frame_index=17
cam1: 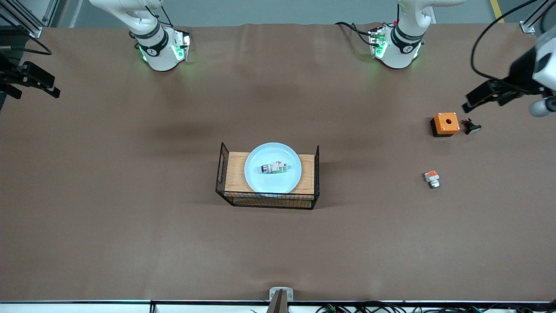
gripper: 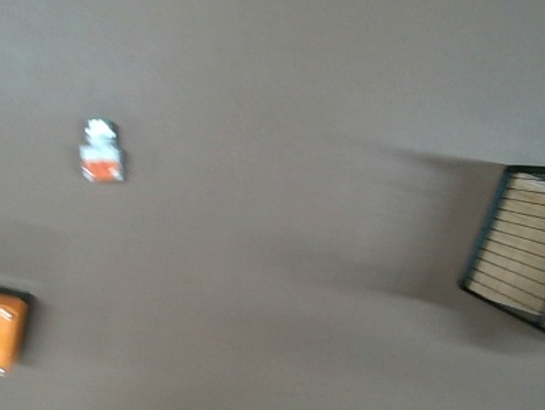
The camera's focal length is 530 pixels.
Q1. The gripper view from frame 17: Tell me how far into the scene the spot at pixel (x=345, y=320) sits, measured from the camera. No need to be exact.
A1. I'd say 0.64 metres.

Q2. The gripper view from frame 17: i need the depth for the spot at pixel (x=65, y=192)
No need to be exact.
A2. 0.58 metres.

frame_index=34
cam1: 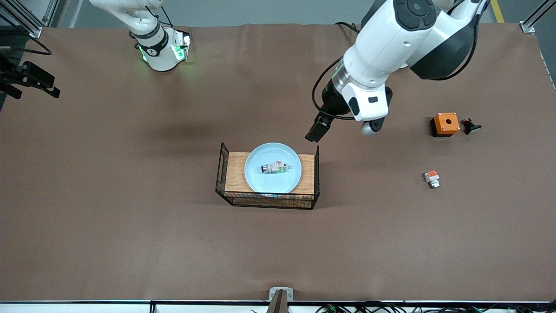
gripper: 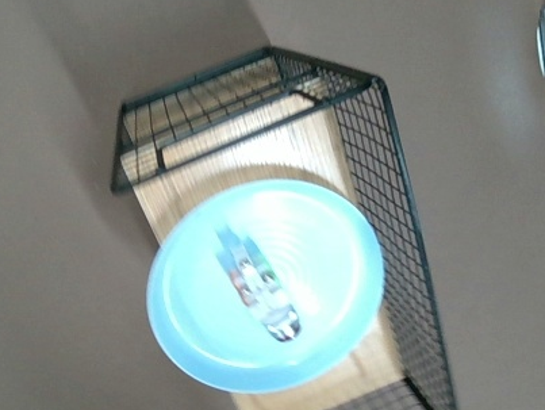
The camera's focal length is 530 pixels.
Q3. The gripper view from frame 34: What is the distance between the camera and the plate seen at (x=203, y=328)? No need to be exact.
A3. Close to 0.41 metres.

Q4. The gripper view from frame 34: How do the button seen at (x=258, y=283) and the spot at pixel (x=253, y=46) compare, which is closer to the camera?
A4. The button seen at (x=258, y=283), by the look of it.

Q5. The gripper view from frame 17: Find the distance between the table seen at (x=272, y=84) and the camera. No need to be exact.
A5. 0.60 metres, roughly.

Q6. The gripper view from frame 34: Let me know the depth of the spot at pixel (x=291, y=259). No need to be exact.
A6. Around 0.41 metres.

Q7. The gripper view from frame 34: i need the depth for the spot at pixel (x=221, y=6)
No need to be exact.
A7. Approximately 0.49 metres.

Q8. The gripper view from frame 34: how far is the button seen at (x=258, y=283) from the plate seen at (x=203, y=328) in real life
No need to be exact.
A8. My estimate is 0.08 metres.

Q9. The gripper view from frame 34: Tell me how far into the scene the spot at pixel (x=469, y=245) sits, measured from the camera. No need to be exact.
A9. Around 0.65 metres.

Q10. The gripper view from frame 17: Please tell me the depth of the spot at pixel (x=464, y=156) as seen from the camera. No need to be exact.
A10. Around 0.64 metres.

